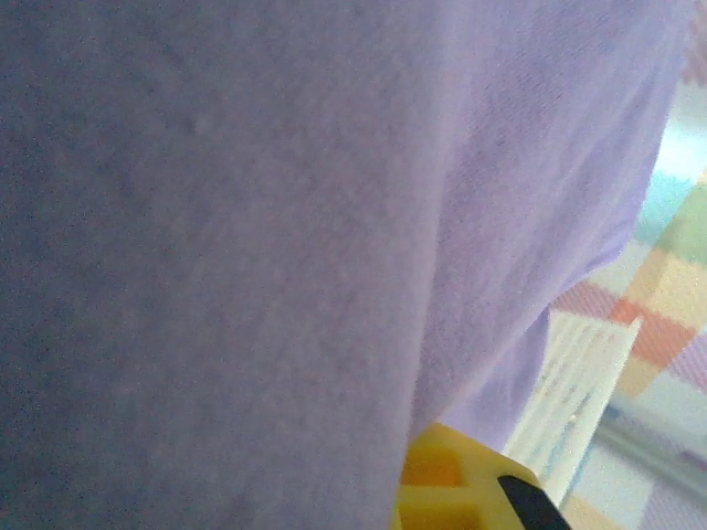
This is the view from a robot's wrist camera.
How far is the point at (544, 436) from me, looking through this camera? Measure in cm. Along the camera's viewing axis, the point at (544, 436) is 38.4 centimeters out.
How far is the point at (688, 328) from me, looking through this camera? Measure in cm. Along the camera's viewing axis, the point at (688, 328) is 50.9 centimeters out.
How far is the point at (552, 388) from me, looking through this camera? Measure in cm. Along the camera's viewing axis, the point at (552, 388) is 42.8 centimeters out.
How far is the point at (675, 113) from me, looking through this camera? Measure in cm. Along the camera's viewing axis, the point at (675, 113) is 39.7 centimeters out.
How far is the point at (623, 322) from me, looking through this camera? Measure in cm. Along the camera's viewing axis, the point at (623, 322) is 56.1 centimeters out.
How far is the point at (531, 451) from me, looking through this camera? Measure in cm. Along the camera's viewing axis, the point at (531, 451) is 37.7 centimeters out.
